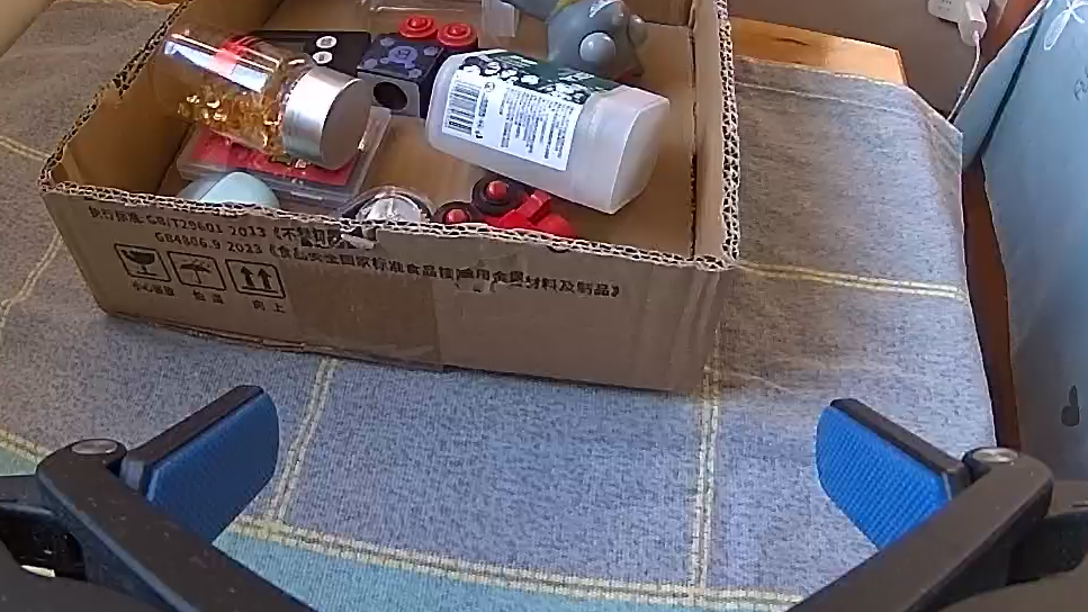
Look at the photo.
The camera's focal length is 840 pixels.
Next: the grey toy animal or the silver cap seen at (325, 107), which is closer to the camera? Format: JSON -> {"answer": "silver cap"}
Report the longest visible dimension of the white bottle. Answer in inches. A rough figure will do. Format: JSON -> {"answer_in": 4}
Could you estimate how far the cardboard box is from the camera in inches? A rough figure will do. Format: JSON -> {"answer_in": 11}
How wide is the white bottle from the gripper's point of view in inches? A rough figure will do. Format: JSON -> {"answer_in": 2}
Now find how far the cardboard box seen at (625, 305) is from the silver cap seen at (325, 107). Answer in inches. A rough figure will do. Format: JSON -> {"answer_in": 6}
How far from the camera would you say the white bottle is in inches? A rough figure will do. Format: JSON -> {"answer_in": 12}
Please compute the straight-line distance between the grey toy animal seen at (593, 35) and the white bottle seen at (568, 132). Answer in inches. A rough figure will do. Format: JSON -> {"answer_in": 4}
